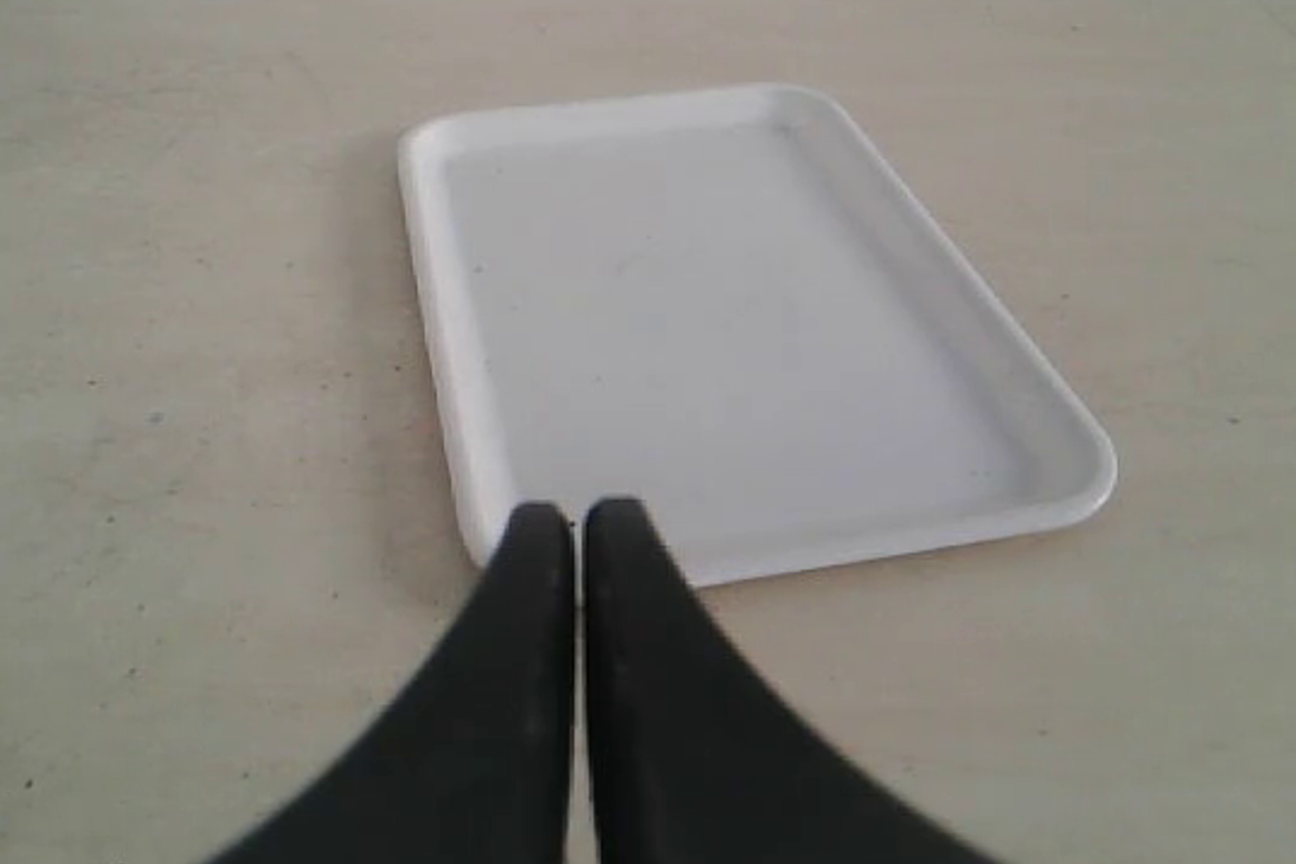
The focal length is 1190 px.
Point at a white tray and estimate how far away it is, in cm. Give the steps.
Location: (698, 312)
Endpoints: (435, 372), (986, 287)
Size in the image = √((986 - 435)² + (372 - 287)²) = 558 px
True size ≈ 19.5 cm
Depth = focal length · true size / size in the image = 1190 · 19.5 / 558 = 41.6 cm
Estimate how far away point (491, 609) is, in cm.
9.2
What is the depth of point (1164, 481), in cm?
36.9
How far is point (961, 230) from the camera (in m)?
0.479
